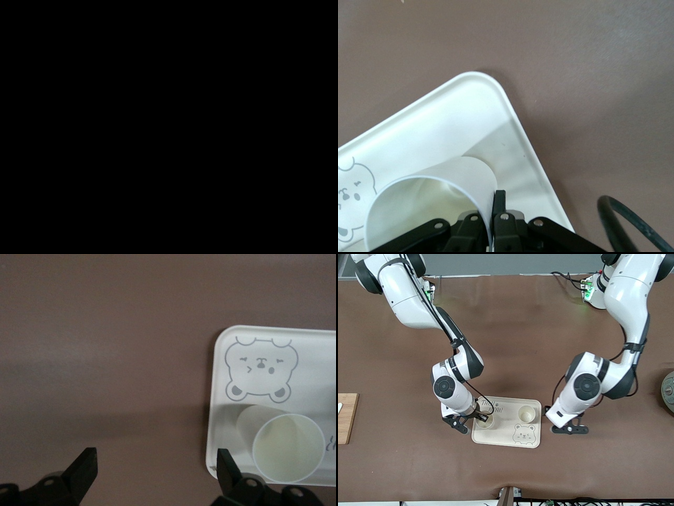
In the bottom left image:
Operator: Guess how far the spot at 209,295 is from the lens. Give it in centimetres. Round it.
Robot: 28 centimetres.
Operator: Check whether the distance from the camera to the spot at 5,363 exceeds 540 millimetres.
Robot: No.
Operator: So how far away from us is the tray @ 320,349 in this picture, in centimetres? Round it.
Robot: 28 centimetres.
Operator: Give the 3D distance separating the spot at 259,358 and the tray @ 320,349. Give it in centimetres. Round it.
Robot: 9 centimetres.
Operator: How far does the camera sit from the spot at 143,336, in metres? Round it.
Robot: 0.28 metres.
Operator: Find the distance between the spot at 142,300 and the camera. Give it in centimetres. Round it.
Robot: 28 centimetres.
